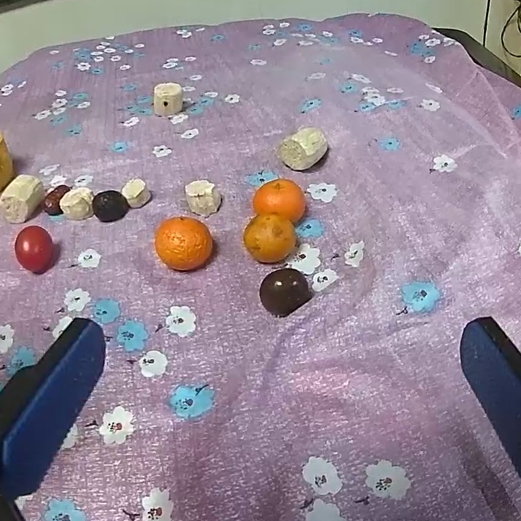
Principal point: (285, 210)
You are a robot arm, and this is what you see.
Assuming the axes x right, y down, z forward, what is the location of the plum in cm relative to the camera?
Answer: (0.2, 4.6, 21.9)
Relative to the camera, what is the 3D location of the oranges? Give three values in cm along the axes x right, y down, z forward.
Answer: (-5.8, 2.3, 24.0)
